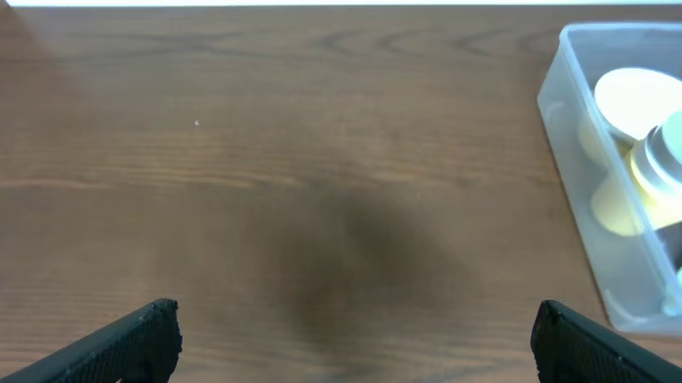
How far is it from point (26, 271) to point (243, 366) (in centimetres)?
23.9

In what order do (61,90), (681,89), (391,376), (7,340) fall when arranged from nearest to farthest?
1. (391,376)
2. (7,340)
3. (681,89)
4. (61,90)

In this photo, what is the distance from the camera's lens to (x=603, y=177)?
31.4 centimetres

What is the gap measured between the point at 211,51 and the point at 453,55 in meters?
0.348

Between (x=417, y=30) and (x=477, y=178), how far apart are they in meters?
0.274

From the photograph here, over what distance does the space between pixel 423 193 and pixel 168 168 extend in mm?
290

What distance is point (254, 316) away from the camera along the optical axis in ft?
1.101

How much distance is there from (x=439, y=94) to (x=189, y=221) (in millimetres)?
341

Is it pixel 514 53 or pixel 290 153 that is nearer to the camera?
pixel 290 153

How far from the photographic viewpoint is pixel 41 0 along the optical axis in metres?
0.607

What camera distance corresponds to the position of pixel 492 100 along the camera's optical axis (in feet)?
1.550

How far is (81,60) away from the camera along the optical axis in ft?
1.749

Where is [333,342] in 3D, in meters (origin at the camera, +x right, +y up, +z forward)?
(-0.006, -0.131, 0.322)

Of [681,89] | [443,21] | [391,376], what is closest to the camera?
[391,376]

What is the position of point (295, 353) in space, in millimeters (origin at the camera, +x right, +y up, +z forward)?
(-39, -139, 318)

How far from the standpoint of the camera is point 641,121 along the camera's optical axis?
0.385 m

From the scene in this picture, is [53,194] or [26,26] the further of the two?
[26,26]

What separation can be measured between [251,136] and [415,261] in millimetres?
243

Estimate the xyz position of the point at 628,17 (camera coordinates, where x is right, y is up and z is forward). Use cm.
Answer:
(45.2, 27.3, 56.2)

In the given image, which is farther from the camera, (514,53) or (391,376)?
(514,53)

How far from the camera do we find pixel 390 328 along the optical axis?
1.073 feet

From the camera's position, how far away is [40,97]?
494 millimetres

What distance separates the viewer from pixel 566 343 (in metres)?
0.079
